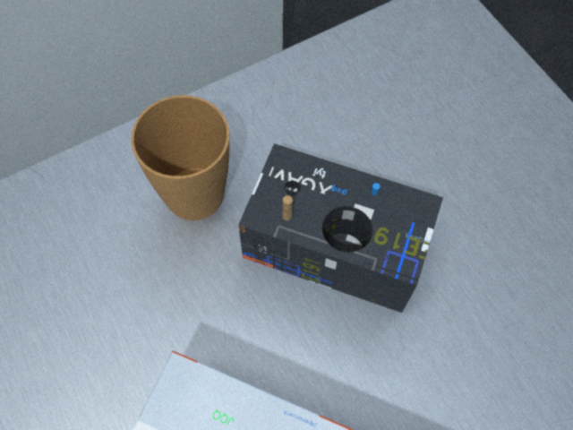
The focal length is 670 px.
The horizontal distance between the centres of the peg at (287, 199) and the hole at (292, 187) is 2 cm.
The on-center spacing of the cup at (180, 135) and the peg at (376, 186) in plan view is 13 cm.
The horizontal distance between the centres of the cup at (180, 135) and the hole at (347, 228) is 12 cm.
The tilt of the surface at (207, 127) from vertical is 6°.
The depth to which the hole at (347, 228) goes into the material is 5 cm.
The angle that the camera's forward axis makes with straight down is 26°.
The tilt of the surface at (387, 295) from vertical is 0°.
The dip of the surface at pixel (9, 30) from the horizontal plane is 90°.
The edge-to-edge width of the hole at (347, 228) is 3 cm.
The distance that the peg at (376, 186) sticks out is 1 cm.
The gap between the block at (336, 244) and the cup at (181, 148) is 2 cm.
